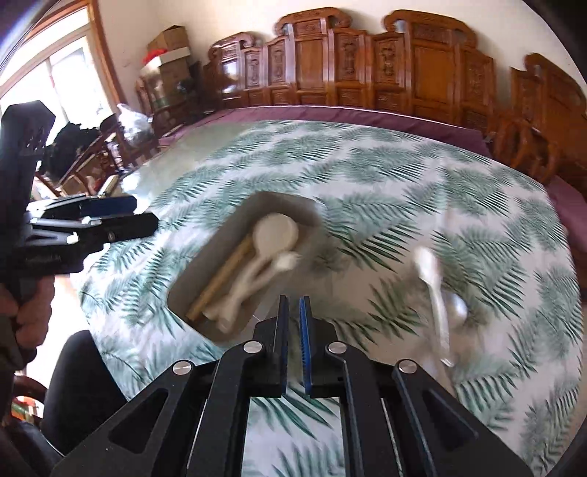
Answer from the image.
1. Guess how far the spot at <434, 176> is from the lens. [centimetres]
37.5
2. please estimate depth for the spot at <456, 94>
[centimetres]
70.4
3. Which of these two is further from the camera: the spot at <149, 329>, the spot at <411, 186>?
spot at <411, 186>
